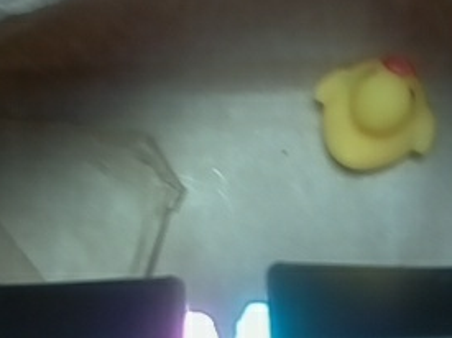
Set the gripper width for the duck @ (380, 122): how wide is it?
1.3 in, roughly.
